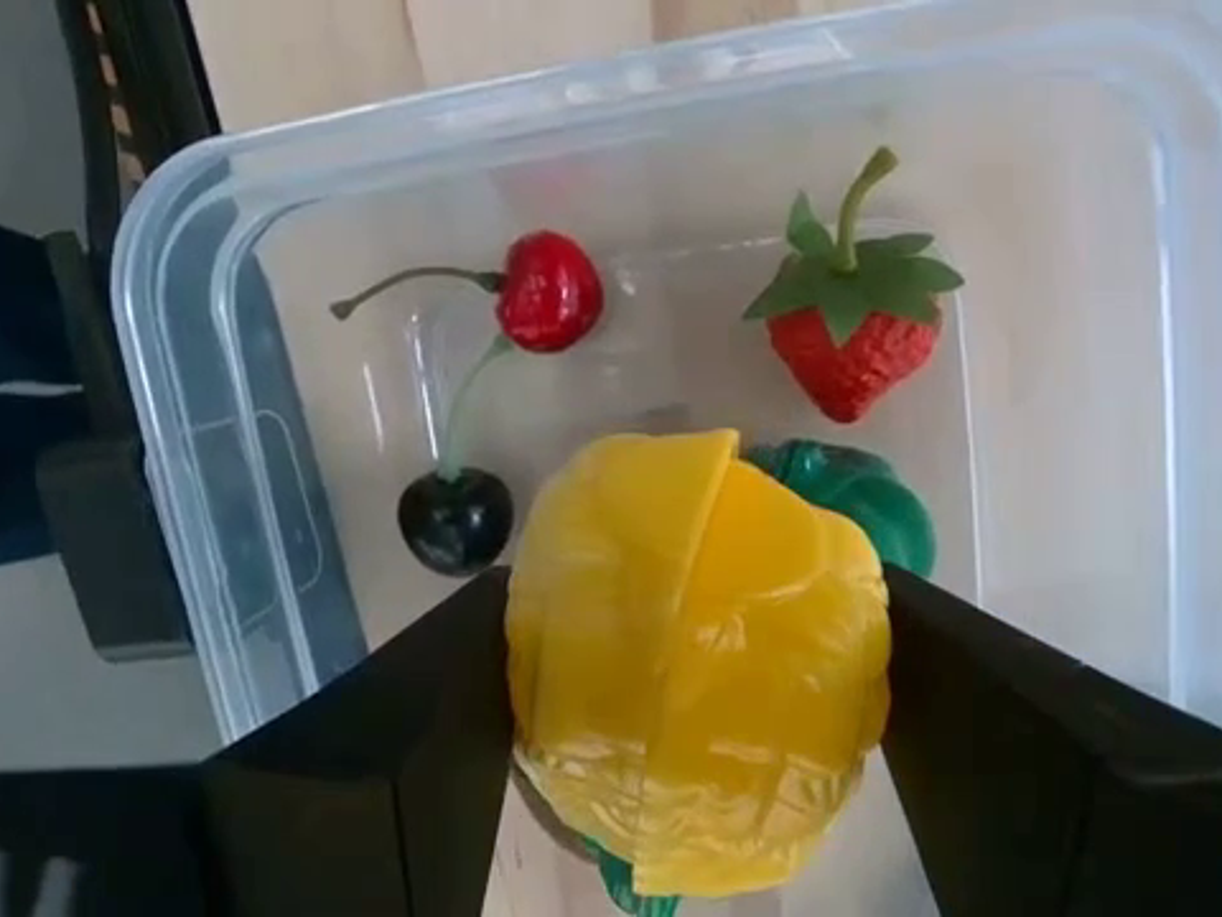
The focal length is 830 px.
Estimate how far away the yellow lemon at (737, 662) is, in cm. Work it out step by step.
True size ≈ 4.0 cm
Endpoints: (509, 673), (885, 655)
Size in pixels = √((885 − 509)² + (673 − 655)²) = 376 px
Distance from the camera = focal length × true size / size in pixels = 830 × 4.0 / 376 = 8.8 cm
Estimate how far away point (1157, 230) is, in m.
0.170
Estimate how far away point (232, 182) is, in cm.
12.8
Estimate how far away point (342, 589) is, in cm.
20.2
